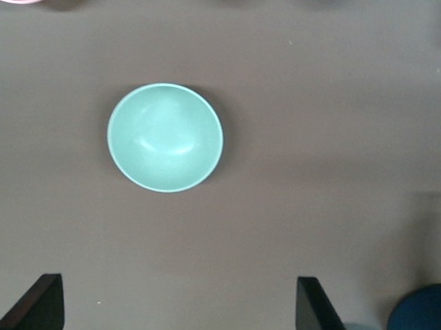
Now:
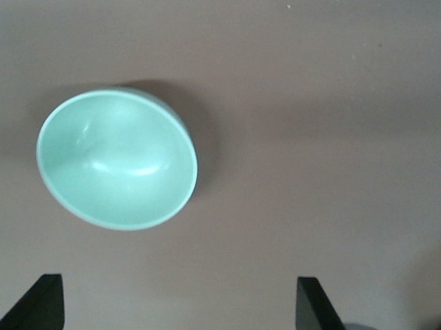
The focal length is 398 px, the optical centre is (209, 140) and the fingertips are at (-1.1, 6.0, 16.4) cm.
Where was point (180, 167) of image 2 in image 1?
[208, 149]
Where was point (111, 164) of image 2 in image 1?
[154, 143]
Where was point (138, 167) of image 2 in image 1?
[175, 148]
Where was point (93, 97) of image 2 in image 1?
[157, 87]
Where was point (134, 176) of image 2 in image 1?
[170, 154]
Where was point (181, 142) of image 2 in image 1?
[213, 129]
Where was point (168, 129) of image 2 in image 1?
[203, 119]
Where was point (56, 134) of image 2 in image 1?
[125, 112]
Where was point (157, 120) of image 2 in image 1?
[196, 112]
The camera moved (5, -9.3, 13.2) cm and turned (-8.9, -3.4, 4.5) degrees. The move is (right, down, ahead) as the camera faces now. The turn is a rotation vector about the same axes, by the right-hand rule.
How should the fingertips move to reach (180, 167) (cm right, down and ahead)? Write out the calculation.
In image 1: (208, 149)
Lens distortion: small
With the camera's turn undone = (208, 149) rotated by (8.9, 3.4, -4.5) degrees = (230, 86)
Shift in y = 86 - 167 = -81 px
Pixels from centre = 86 - 140 = -54 px
Depth = (focal length * move down - pixels from centre * move ahead) / shift = (398 * (-9.3) - (-54) * 13.2) / (-81) = (-3701.4 - (-712.8)) / (-81) = -2988.6 / (-81) = 36.9 cm
Right of the camera = (x - centre x) * depth / focal length = (180 - 209) * 36.9 / 398 = -2.7 cm
Down from the camera = (y - centre y) * depth / focal length = (167 - 140) * 36.9 / 398 = 2.5 cm
From the fingertips = (right, down, depth) - fingertips = (-2.7, 2.5, 36.9) - (-1.1, 6.0, 16.4) = (-1.6, -3.5, 20.5) cm
Between the fingers? no
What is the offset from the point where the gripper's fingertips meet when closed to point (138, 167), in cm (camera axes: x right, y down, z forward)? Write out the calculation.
In image 1: (175, 148)
Lens distortion: small
With the camera's turn undone = (175, 148) rotated by (8.9, 3.4, -4.5) degrees = (197, 88)
Shift in y = 88 - 167 = -79 px
Pixels from centre = 88 - 140 = -52 px
Depth = (focal length * move down - pixels from centre * move ahead) / shift = (398 * (-9.3) - (-52) * 13.2) / (-79) = (-3701.4 - (-686.4)) / (-79) = -3015 / (-79) = 38.2 cm
Right of the camera = (x - centre x) * depth / focal length = (138 - 209) * 38.2 / 398 = -6.8 cm
Down from the camera = (y - centre y) * depth / focal length = (167 - 140) * 38.2 / 398 = 2.6 cm
From the fingertips = (right, down, depth) - fingertips = (-6.8, 2.6, 38.2) - (-1.1, 6.0, 16.4) = (-5.7, -3.4, 21.8) cm
Between the fingers? no
